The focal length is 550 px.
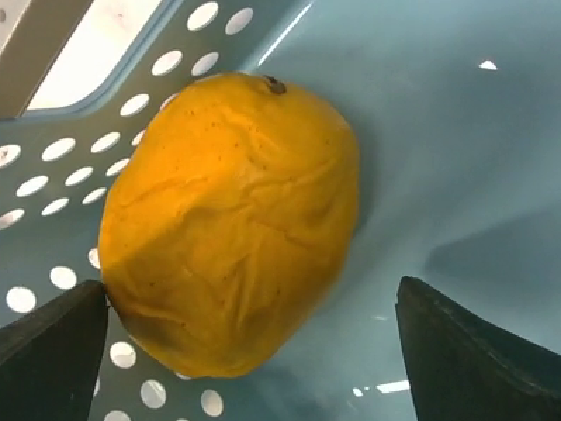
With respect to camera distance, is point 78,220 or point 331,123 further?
point 78,220

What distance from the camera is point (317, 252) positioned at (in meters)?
0.12

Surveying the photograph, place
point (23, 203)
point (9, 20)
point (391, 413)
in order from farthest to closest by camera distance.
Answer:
point (391, 413)
point (23, 203)
point (9, 20)

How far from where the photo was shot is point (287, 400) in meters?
0.19

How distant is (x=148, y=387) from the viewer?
0.16m

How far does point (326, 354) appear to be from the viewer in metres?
0.18

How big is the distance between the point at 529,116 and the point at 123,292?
10.7cm

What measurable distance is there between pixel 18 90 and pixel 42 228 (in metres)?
0.07

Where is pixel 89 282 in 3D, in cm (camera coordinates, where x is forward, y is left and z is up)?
(14.0, 4.9, -1.8)

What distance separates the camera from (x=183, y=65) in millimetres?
135

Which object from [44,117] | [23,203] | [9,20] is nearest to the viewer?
[9,20]

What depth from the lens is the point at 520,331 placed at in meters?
0.15

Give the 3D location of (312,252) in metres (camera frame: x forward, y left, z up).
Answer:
(0.124, -0.007, -0.009)

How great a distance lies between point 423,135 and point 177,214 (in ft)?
0.23

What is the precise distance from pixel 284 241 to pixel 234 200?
1.4cm

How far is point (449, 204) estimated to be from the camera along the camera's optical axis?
0.15 m

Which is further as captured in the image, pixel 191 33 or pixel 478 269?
pixel 478 269

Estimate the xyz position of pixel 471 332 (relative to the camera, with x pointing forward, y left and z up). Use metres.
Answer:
(0.101, -0.035, -0.023)

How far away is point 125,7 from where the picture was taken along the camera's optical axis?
178 millimetres

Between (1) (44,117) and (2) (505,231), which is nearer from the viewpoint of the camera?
(1) (44,117)

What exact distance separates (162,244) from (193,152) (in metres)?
0.02

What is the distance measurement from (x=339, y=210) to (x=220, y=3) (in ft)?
0.18

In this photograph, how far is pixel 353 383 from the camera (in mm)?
176
